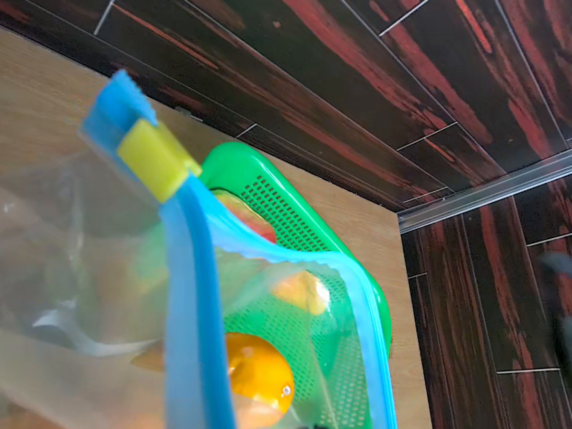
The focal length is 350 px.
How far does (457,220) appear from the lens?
2.666 feet

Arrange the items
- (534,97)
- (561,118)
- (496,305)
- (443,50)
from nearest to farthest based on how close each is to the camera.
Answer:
1. (443,50)
2. (534,97)
3. (561,118)
4. (496,305)

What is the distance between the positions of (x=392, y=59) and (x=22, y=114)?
1.354 feet

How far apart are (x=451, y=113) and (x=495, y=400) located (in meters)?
0.543

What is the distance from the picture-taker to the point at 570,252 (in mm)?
639

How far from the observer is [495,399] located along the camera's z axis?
0.666 metres

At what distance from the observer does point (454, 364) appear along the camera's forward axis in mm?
738

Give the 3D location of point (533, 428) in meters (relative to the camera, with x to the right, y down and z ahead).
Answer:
(0.472, 0.381, 0.611)

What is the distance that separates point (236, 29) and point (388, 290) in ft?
1.927

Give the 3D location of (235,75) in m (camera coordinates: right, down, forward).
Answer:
(-0.060, -0.161, 0.460)

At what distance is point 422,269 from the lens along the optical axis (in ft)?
2.781

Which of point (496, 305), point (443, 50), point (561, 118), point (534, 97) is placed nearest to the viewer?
point (443, 50)

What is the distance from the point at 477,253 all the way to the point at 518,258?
83 millimetres

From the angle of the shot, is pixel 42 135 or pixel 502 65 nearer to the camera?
pixel 42 135

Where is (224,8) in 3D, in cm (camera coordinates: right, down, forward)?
(-6.0, -19.2, 37.6)

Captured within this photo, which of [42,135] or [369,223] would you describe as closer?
[42,135]

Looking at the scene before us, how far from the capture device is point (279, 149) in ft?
2.014

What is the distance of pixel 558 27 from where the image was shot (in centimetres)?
41.2

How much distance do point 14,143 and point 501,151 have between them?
73.8cm

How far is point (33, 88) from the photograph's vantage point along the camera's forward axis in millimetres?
396

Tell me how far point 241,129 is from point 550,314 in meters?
0.658

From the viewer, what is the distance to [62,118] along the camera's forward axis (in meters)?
0.405

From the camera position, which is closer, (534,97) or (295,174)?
(534,97)
